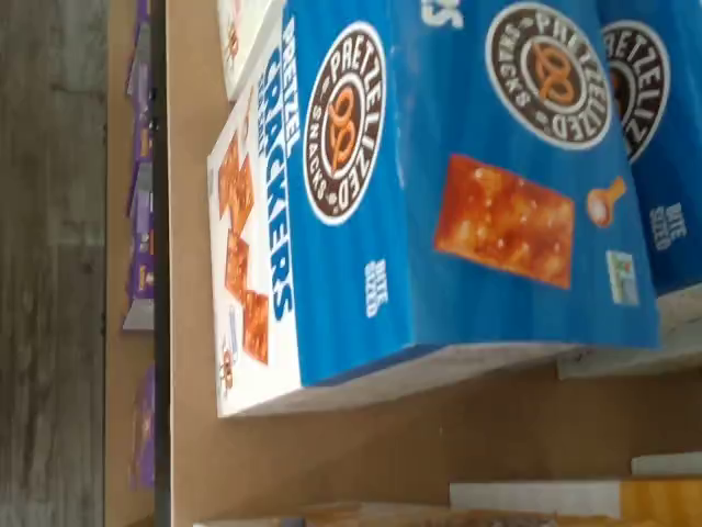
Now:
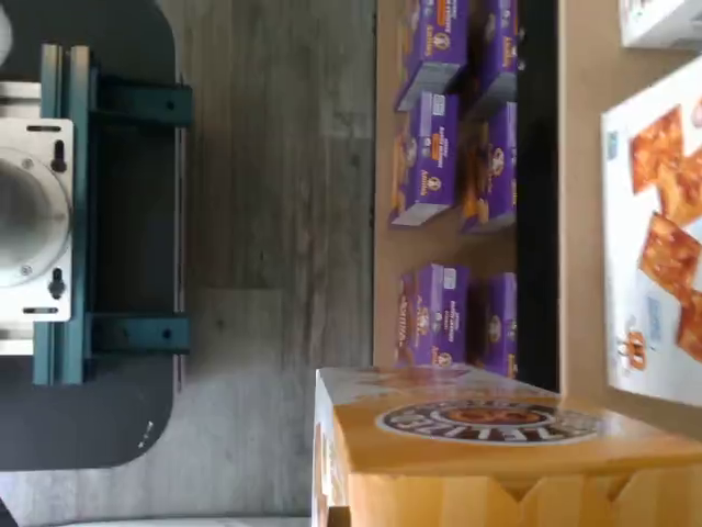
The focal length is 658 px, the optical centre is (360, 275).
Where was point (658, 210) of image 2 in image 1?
[230, 226]
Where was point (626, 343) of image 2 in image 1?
[223, 365]
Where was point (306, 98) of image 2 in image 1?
[31, 205]
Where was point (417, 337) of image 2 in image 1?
[142, 446]
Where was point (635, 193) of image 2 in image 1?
[221, 218]
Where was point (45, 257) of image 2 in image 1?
out of view
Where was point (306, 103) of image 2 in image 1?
[31, 211]
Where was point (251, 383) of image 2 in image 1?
out of view
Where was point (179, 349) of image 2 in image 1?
out of view
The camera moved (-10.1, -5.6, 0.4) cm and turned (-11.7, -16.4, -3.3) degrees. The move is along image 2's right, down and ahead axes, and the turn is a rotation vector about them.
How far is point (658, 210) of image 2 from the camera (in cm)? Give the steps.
Same point in image 1: (230, 226)
Lens distortion: small
Without the rotation = (230, 226) rotated by (11.7, 16.4, 3.3) degrees = (427, 86)
Parallax in x = 427 - 658 = -231 px
Pixels from centre = 427 - 360 = 67 px
Depth = (focal length * move right - pixels from centre * move ahead) / parallax = (658 * (-10.1) - 67 * 0.4) / (-231) = (-6645.8 - 26.8) / (-231) = -6672.6 / (-231) = 28.9 cm
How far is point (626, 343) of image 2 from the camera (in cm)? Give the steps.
Same point in image 1: (223, 365)
Lens distortion: small
Without the rotation = (223, 365) rotated by (11.7, 16.4, 3.3) degrees = (413, 226)
Parallax in x = 413 - 626 = -213 px
Pixels from centre = 413 - 360 = 53 px
Depth = (focal length * move right - pixels from centre * move ahead) / parallax = (658 * (-10.1) - 53 * 0.4) / (-213) = (-6645.8 - 21.2) / (-213) = -6667 / (-213) = 31.3 cm
